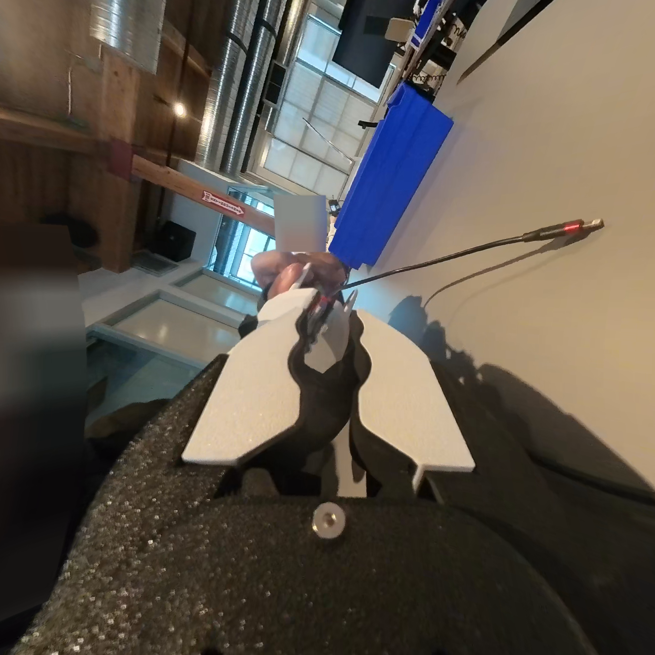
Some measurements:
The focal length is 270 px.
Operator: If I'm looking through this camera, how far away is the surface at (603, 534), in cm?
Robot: 9.6 centimetres
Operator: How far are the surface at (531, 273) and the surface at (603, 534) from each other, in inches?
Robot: 5.3 inches
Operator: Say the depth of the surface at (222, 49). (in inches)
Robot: 143.8 inches
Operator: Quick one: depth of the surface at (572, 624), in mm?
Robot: 38 millimetres
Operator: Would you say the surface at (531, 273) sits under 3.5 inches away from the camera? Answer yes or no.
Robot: no
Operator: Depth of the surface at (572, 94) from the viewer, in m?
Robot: 0.201 metres
